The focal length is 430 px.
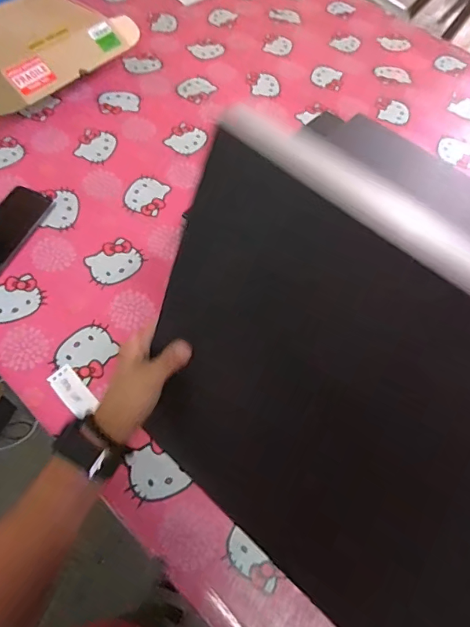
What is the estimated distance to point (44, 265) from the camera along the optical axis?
25.05 inches

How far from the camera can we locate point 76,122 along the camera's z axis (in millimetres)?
777

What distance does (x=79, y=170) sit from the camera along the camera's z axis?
2.430ft

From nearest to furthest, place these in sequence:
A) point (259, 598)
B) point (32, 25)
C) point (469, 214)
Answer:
point (259, 598)
point (469, 214)
point (32, 25)

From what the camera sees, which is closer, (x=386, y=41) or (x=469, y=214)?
(x=469, y=214)

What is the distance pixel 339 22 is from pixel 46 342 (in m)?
1.020

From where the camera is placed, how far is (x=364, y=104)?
884mm

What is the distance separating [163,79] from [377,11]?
0.619 meters

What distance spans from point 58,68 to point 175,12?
1.281ft

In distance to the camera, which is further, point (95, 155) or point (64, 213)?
point (95, 155)

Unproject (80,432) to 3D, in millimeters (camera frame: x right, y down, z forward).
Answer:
(-139, 105, 386)

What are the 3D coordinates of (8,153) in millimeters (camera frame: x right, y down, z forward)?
(-401, -283, 735)

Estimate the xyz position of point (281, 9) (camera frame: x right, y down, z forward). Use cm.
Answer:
(11.7, -76.2, 103.3)

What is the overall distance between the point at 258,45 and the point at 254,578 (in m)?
1.012

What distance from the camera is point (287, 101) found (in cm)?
86.6

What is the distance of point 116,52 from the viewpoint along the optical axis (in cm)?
84.1

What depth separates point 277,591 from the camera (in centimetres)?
47.4

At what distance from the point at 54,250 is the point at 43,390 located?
22.1cm

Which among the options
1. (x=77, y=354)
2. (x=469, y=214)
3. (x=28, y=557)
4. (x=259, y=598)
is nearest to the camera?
(x=28, y=557)

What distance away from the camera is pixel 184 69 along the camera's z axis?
0.896 metres

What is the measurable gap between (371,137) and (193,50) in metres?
0.470

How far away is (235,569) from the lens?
482mm

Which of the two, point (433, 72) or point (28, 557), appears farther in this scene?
point (433, 72)
